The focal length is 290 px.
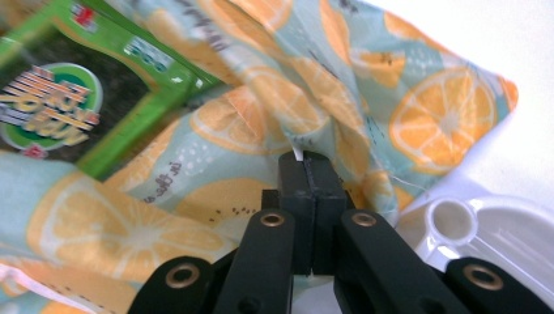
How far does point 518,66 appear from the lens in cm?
15.7

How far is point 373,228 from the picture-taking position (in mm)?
67

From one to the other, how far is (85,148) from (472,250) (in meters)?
0.18

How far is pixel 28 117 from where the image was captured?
142 millimetres

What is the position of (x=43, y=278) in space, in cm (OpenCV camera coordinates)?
(-7.5, 3.9, 9.1)

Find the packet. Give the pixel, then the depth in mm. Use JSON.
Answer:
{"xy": [58, 92], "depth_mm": 147}

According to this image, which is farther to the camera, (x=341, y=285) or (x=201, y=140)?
(x=201, y=140)

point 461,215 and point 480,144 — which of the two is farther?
point 480,144

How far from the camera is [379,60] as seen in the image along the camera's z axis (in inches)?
5.18

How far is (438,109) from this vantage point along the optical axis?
0.13m

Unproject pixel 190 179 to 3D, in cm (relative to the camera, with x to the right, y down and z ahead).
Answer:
(-3.3, 0.9, 10.8)

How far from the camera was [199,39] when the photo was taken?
0.12 m

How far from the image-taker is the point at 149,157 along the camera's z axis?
0.11m

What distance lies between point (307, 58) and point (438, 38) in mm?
110

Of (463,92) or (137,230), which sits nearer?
(137,230)

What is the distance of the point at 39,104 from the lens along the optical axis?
0.475ft

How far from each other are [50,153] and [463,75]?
0.642 feet

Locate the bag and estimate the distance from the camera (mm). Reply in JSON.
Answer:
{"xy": [261, 124], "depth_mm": 110}
